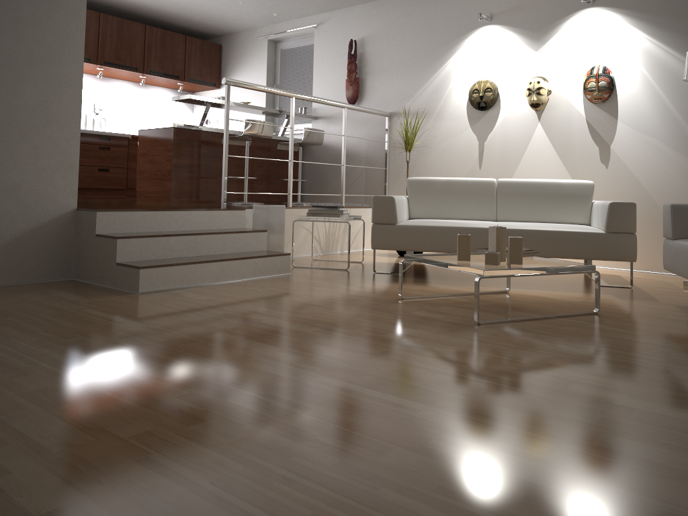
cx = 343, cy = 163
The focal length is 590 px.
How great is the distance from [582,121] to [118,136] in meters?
5.28

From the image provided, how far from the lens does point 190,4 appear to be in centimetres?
704

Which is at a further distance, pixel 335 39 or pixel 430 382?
pixel 335 39

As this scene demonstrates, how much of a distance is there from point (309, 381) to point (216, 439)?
48cm

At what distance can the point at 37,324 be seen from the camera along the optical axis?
2507mm

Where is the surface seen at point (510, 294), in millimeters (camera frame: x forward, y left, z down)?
(3567, -1008, 793)

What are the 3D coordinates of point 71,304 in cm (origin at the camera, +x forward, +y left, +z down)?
(295, 137, 70)

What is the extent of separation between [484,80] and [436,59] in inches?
25.1

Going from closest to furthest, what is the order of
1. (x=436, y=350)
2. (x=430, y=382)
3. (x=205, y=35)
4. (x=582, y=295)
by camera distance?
1. (x=430, y=382)
2. (x=436, y=350)
3. (x=582, y=295)
4. (x=205, y=35)

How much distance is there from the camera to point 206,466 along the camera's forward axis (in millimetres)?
1255

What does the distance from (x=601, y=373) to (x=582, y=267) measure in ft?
3.54

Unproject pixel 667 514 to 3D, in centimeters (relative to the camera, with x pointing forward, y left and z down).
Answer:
(111, -61, 66)

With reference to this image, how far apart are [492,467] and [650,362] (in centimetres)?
117

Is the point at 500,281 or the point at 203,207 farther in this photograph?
the point at 203,207

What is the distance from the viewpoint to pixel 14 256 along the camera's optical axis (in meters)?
3.48

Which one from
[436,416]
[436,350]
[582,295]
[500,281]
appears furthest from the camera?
[500,281]

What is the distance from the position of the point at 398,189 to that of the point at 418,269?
6.10 feet

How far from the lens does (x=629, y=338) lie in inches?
98.6

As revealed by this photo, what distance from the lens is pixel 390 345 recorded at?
230 cm

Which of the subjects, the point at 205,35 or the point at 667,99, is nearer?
the point at 667,99

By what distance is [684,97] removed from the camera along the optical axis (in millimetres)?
4722

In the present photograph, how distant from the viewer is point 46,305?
290 centimetres

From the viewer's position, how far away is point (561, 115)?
534 centimetres
